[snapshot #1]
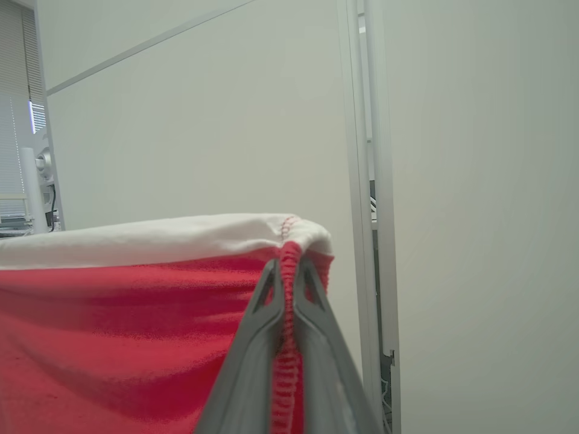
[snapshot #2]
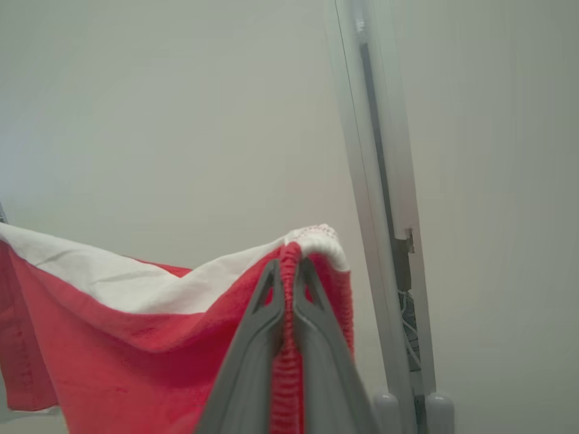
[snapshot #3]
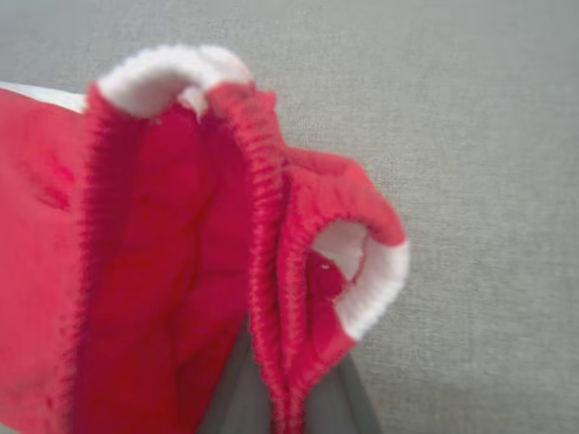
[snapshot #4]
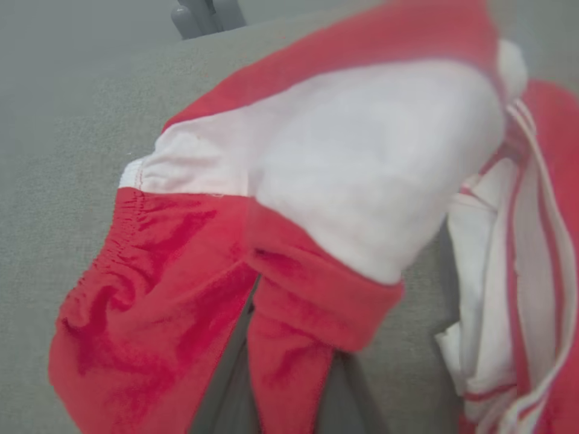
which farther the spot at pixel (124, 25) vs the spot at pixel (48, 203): spot at pixel (124, 25)
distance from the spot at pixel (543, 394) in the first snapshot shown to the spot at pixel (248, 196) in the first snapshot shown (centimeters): 62.8
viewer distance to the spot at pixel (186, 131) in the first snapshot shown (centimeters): 65.7
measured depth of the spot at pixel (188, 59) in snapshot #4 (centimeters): 23.7
